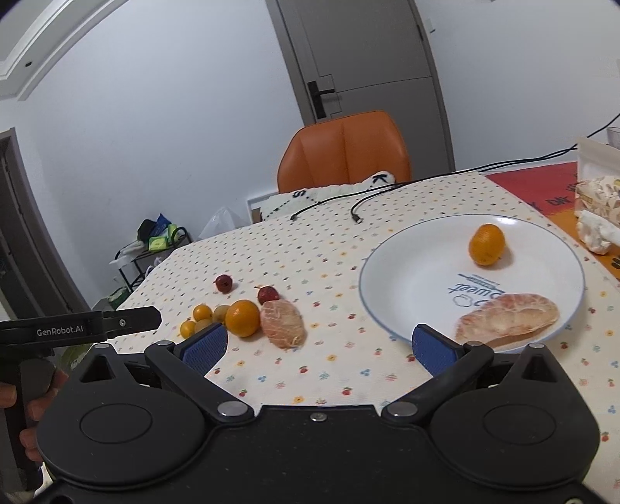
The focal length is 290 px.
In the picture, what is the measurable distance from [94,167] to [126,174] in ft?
1.172

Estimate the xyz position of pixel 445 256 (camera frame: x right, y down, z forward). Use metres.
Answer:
(0.138, 0.000, 0.295)

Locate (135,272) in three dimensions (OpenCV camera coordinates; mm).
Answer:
(-1450, 129, 1954)

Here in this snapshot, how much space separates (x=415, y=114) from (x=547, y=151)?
38.57 inches

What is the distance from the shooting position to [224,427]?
1.97 inches

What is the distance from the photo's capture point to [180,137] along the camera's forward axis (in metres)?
1.653

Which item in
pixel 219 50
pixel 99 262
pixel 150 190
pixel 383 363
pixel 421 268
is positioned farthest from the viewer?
pixel 99 262

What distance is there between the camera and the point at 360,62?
1425mm

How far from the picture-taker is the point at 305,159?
3.265 ft

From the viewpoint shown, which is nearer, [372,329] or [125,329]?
[125,329]

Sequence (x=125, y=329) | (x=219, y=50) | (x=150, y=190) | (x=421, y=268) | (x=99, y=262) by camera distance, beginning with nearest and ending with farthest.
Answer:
(x=125, y=329)
(x=421, y=268)
(x=219, y=50)
(x=150, y=190)
(x=99, y=262)

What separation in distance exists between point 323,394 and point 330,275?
0.556 ft

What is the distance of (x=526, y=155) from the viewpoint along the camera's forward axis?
0.898m

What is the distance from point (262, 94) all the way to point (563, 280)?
1774 millimetres

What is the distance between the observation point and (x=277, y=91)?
1.531 metres

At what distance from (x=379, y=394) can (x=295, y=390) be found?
6.6 centimetres

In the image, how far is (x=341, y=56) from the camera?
1.410m

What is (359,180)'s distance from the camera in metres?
0.961

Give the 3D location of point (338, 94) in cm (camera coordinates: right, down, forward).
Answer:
(11.3, -96.0, 152.3)

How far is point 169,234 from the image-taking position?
69.77 inches

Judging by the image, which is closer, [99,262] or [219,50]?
[219,50]

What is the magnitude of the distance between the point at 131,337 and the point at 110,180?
2078 mm

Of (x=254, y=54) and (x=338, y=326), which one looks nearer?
(x=338, y=326)
